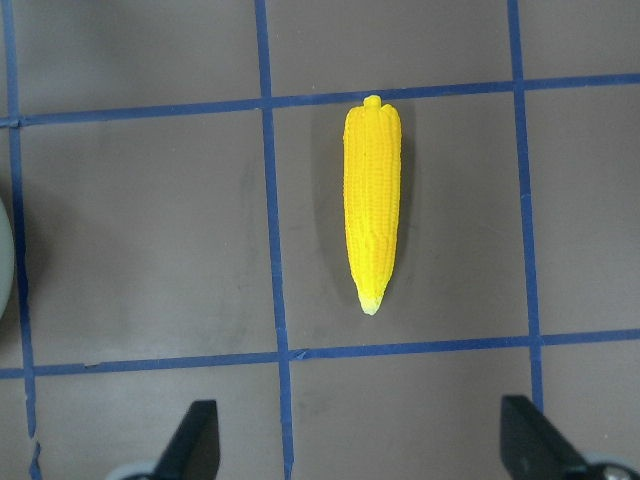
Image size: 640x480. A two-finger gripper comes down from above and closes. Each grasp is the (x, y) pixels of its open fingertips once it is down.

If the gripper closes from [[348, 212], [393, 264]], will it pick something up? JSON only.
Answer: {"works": false, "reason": "too_narrow"}

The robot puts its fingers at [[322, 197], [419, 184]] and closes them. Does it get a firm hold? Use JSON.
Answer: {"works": true}

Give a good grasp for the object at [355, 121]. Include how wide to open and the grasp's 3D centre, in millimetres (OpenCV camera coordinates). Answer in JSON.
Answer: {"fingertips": [[332, 206], [407, 207]], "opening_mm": 66, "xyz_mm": [44, -31, 415]}

